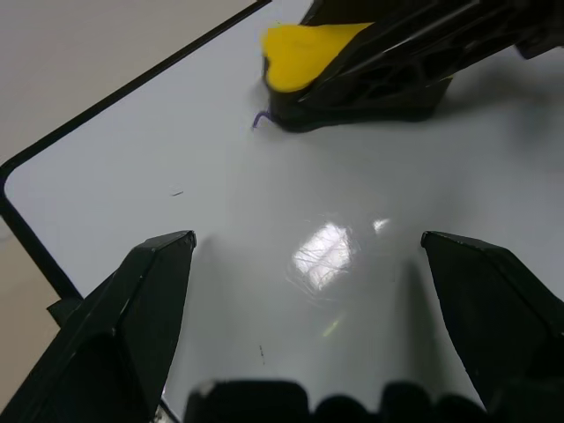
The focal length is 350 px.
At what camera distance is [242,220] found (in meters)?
0.119

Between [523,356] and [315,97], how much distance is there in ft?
0.296

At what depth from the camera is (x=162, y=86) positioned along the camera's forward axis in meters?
0.149

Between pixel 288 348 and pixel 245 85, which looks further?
pixel 245 85

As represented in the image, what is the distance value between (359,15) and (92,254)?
0.395 ft

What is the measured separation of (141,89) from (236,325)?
10.8 cm

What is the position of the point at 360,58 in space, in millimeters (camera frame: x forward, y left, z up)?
(101, -23, 45)

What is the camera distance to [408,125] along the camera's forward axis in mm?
135

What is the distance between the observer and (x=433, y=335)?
10.1 cm

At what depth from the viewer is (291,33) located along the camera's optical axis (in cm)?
12.5

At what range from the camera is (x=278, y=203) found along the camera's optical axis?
0.399 feet

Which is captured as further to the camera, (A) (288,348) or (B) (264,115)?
(B) (264,115)

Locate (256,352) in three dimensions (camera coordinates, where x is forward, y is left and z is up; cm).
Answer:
(10.0, 0.7, -4.0)

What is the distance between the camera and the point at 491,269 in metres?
0.071

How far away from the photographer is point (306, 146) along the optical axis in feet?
0.437

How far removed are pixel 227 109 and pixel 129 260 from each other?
8.6 centimetres

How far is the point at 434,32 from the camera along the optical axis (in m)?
0.092

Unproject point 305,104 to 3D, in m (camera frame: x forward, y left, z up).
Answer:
(0.119, -0.008, 0.038)

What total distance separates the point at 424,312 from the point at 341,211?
1.62 inches

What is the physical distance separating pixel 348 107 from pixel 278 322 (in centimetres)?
7.5
